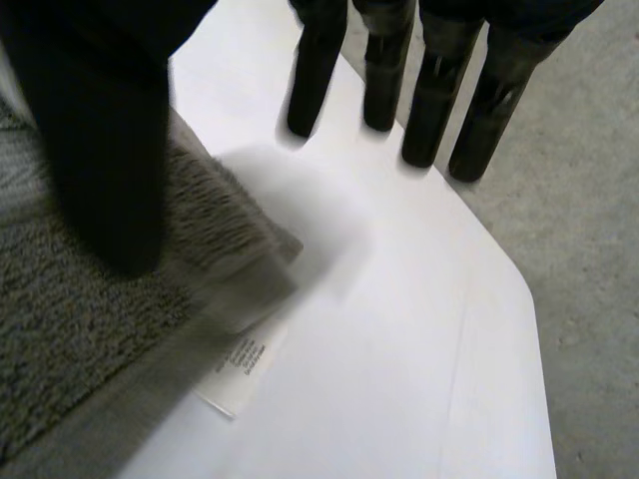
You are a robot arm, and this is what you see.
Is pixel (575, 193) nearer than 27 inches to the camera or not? yes
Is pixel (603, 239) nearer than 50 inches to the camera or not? yes
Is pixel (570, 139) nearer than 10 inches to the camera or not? no
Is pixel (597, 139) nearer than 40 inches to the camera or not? yes
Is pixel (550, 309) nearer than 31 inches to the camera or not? yes
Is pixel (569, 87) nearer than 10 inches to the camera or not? no
